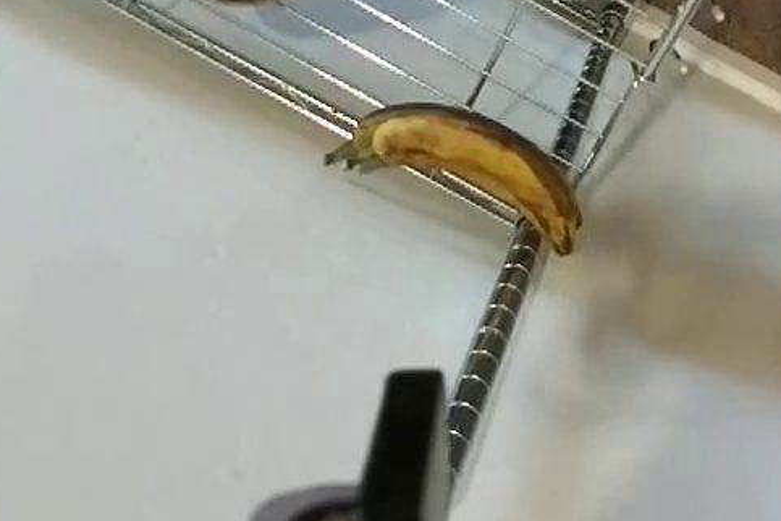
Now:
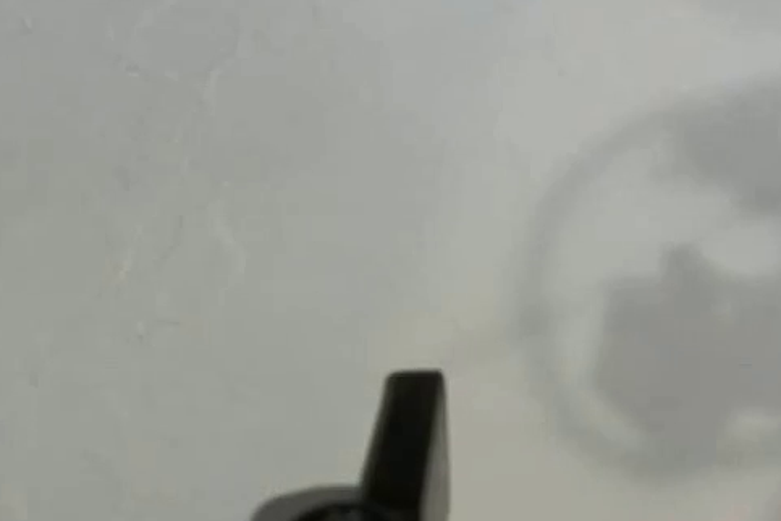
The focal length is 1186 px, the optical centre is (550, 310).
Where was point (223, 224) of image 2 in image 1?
out of view
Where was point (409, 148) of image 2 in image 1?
out of view
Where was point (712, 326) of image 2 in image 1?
out of view
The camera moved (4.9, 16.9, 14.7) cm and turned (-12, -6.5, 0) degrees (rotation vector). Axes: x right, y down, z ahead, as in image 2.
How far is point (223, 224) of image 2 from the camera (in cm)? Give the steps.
Same point in image 1: out of view, so can't triangulate
Depth by eye ≈ 36.5 cm
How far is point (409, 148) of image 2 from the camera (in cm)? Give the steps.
Same point in image 1: out of view, so can't triangulate
Depth by eye ≈ 41.1 cm
